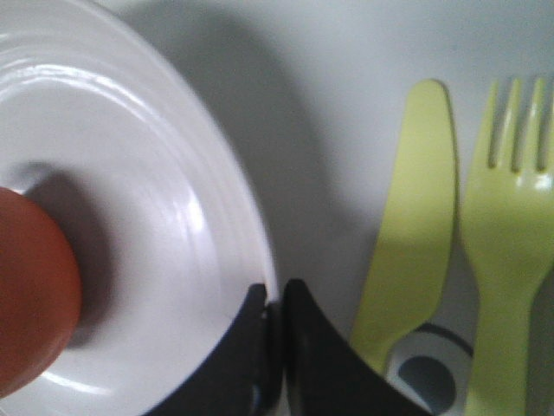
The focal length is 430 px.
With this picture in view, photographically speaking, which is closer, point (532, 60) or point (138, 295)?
point (532, 60)

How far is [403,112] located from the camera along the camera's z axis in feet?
0.442

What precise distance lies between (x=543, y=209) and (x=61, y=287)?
0.151 metres

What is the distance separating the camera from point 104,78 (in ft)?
0.474

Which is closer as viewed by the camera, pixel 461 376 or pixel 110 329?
pixel 461 376

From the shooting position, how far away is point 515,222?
11.6 centimetres

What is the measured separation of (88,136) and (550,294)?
0.498ft

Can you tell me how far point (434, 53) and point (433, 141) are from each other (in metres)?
0.029

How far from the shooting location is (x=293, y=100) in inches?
6.06

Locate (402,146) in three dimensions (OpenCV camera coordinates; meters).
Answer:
(0.040, -0.016, 0.133)

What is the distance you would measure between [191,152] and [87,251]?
0.201ft

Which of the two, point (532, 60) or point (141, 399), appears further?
point (141, 399)

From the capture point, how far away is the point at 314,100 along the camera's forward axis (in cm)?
15.0

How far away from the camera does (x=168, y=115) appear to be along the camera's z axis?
139mm

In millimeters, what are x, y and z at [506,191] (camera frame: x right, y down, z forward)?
(64, -2, 118)

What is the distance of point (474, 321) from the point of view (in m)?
0.121

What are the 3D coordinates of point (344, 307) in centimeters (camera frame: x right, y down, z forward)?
(2.3, 3.6, 14.0)

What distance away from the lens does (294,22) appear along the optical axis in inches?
6.13

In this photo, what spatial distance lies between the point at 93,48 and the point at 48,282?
0.078 metres

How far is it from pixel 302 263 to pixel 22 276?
0.090 metres

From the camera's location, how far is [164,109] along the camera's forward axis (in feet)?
0.456
